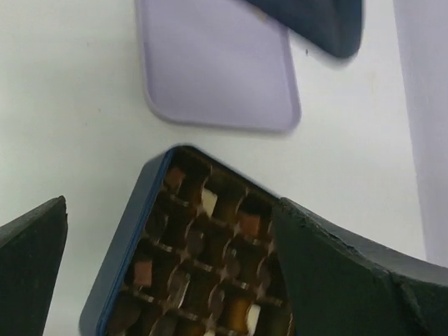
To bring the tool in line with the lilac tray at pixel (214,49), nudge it right.
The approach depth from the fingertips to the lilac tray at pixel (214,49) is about 0.30 metres.
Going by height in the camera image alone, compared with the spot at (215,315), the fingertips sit higher.
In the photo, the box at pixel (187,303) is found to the right of the gripper.
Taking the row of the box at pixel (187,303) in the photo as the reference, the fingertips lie above it.
